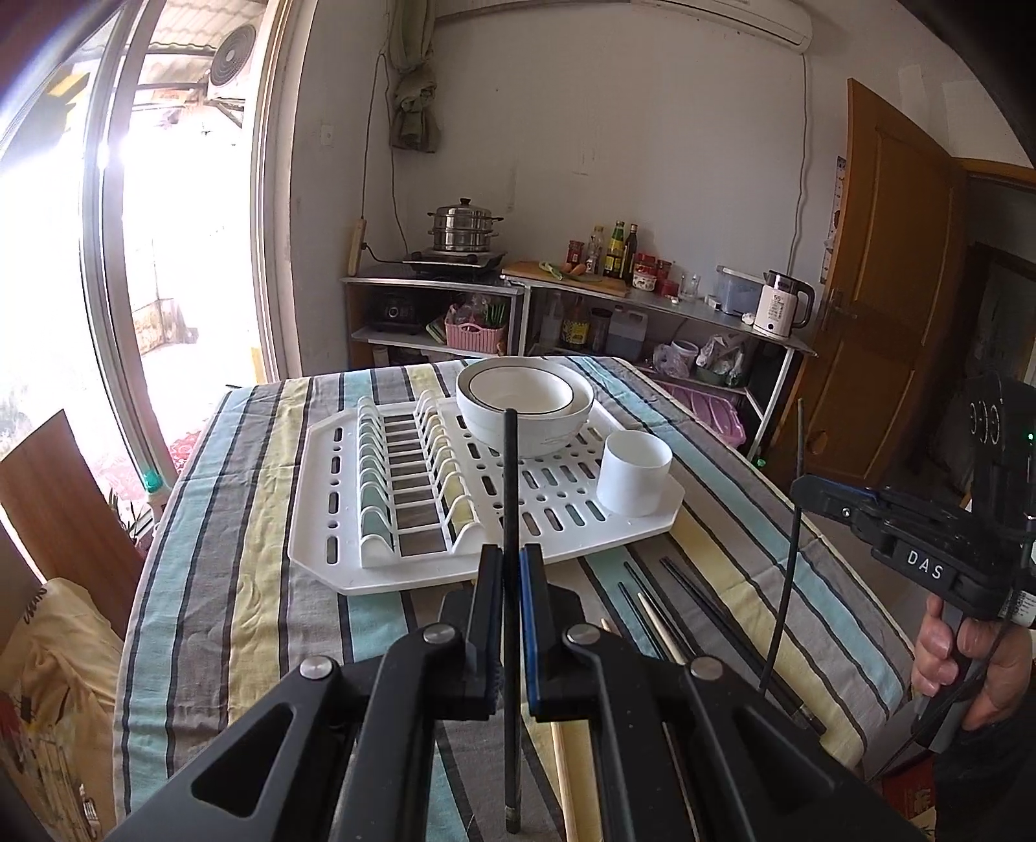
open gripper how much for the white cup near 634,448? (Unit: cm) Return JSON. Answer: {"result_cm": 6.4}
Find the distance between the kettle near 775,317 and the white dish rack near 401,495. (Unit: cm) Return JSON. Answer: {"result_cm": 138.8}
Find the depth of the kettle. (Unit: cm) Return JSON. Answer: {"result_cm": 113.1}
